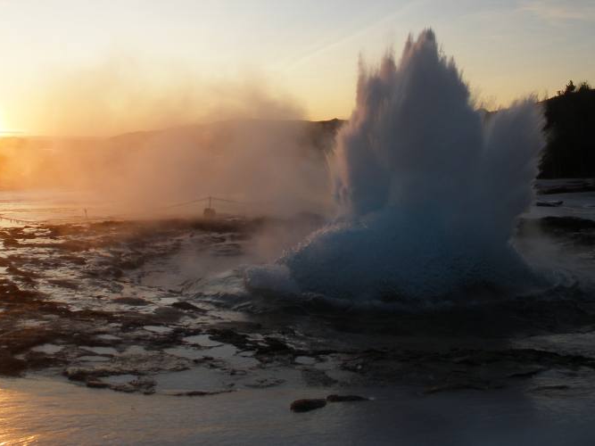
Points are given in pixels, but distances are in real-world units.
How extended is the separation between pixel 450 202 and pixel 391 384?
4152 millimetres

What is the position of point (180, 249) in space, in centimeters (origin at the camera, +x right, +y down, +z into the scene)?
(-212, 48, 1227)

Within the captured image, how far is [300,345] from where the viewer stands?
5.82 m

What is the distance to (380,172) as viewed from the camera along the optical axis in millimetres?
8948

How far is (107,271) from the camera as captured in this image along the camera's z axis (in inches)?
385

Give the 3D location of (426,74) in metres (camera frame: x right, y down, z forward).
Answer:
(1.64, -1.88, 8.51)

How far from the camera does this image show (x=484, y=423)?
385cm

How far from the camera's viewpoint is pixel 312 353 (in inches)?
219

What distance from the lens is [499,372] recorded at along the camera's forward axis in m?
4.91

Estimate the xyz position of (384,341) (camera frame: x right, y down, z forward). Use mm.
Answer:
(779, 1052, 5981)

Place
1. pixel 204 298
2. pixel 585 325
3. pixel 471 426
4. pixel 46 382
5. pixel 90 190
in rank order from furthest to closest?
pixel 90 190 → pixel 204 298 → pixel 585 325 → pixel 46 382 → pixel 471 426

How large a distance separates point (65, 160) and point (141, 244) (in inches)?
1275

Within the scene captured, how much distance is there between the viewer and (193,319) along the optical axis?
683cm

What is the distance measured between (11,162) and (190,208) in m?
43.0

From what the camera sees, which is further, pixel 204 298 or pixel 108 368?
pixel 204 298

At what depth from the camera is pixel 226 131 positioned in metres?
23.5

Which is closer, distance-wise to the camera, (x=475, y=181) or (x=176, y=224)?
(x=475, y=181)

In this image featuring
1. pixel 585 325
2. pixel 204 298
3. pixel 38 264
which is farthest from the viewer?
pixel 38 264

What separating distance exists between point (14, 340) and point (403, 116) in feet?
17.1

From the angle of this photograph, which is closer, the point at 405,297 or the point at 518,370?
the point at 518,370

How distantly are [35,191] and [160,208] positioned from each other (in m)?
16.0

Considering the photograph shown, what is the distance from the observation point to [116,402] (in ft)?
14.0

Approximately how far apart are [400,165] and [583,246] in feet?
16.9
